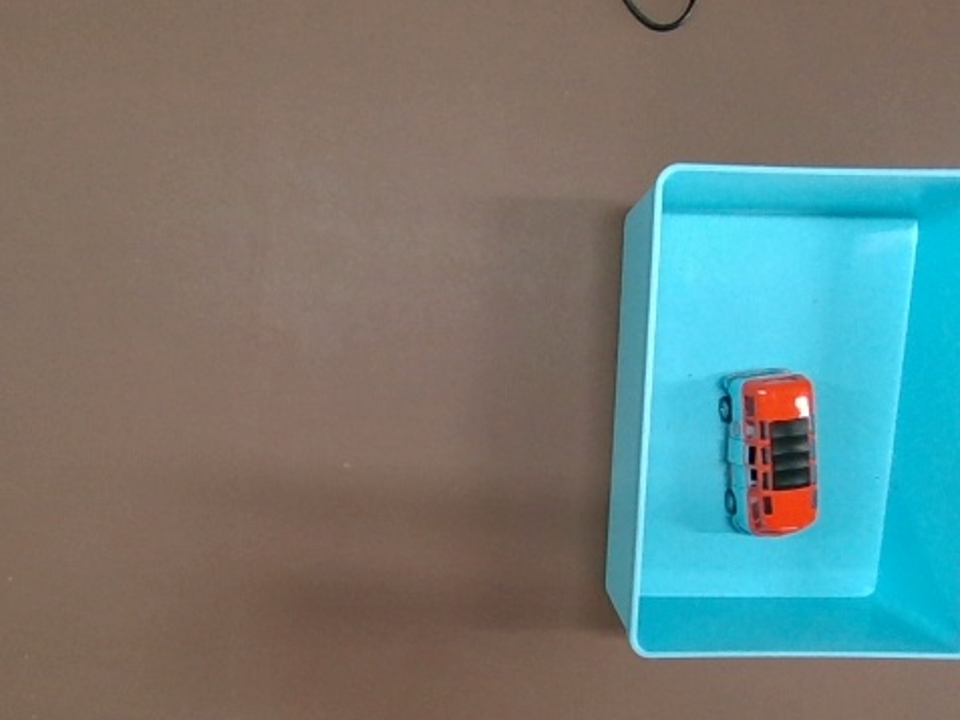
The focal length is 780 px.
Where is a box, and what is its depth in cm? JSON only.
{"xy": [874, 282], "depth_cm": 58.5}
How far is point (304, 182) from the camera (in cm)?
57.2
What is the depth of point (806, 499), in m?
0.55
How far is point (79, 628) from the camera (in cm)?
62.0
